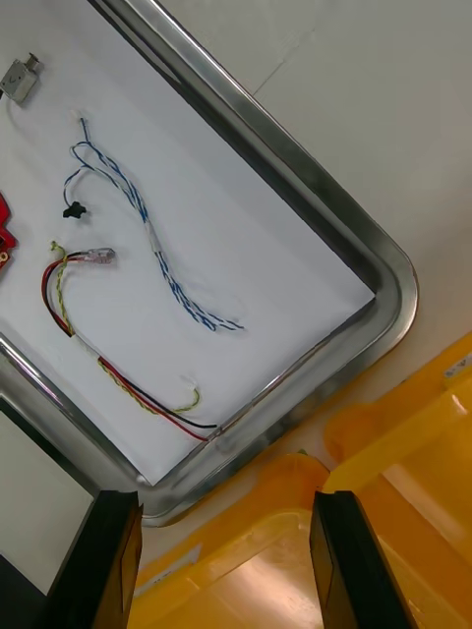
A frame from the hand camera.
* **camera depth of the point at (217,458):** 26 centimeters
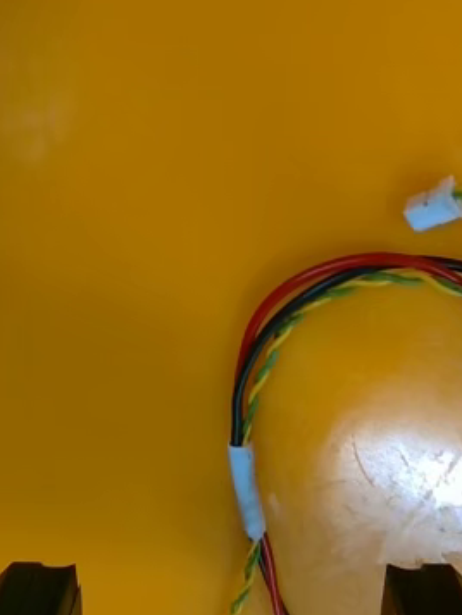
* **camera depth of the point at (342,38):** 9 centimeters
